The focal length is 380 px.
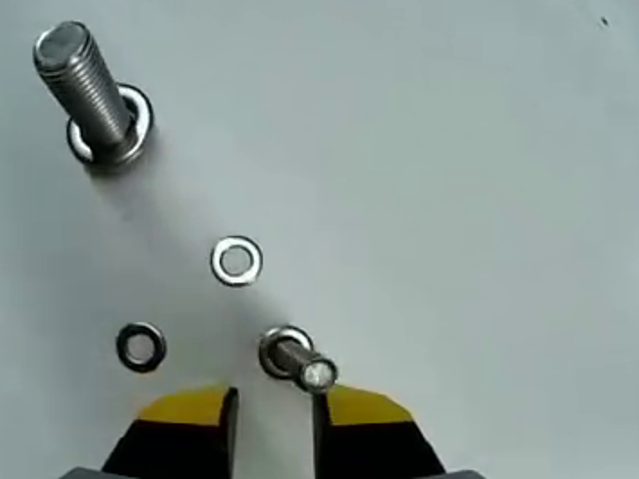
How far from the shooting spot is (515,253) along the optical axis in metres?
0.17

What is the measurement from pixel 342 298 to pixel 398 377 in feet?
0.13

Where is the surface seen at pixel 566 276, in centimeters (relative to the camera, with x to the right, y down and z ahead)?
(13.4, 2.1, 17.4)

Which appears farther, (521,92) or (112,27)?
(521,92)

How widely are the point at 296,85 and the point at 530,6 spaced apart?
0.721 feet

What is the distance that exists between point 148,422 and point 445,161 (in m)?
0.16

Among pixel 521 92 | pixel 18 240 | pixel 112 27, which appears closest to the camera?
pixel 18 240

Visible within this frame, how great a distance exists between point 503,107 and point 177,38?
0.17m

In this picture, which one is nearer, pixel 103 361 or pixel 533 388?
pixel 103 361

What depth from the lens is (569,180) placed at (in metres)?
0.19

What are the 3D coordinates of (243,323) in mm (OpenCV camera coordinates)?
(-27, 31, 136)

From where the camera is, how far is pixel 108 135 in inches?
4.59

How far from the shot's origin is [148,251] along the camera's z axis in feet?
0.44

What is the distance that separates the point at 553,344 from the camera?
164mm

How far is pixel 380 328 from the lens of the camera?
147mm

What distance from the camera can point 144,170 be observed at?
13.9 cm

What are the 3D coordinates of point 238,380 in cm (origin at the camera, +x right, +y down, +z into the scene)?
(-2.8, 5.3, 13.2)

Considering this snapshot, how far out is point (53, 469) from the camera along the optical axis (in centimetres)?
10.6

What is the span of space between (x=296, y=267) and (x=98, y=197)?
0.09m

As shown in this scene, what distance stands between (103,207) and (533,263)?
0.651ft

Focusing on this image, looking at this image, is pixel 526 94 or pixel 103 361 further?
pixel 526 94

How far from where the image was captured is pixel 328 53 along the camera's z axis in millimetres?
168

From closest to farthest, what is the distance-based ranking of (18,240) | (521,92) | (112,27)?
(18,240)
(112,27)
(521,92)
